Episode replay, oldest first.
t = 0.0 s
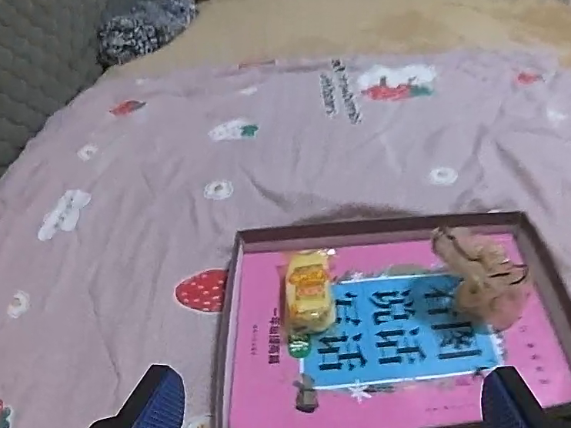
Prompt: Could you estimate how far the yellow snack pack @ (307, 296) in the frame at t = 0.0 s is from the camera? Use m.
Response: 0.413 metres

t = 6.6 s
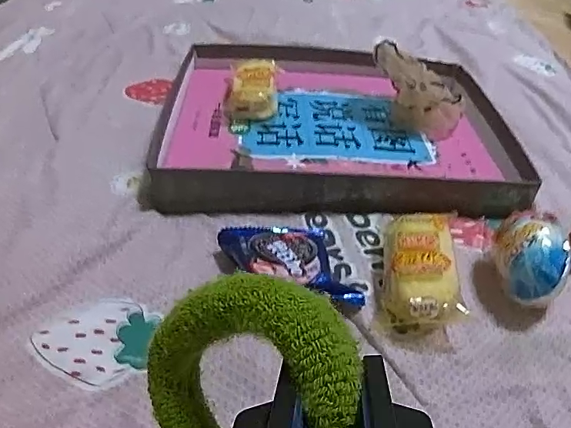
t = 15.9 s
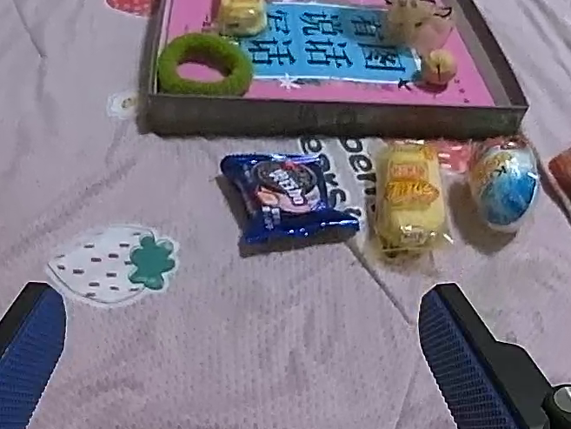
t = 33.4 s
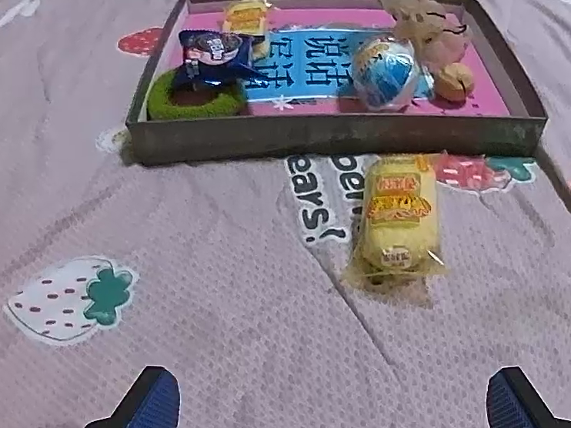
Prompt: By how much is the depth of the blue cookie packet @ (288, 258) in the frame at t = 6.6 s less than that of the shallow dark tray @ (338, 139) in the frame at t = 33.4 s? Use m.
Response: 0.046 metres

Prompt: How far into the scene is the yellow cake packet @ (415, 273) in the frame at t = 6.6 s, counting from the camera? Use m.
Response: 0.267 metres

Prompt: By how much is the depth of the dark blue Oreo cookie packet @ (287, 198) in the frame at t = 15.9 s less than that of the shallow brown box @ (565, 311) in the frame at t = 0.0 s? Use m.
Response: 0.070 metres

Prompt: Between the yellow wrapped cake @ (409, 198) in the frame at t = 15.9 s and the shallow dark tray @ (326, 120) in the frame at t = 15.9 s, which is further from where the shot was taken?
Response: The shallow dark tray

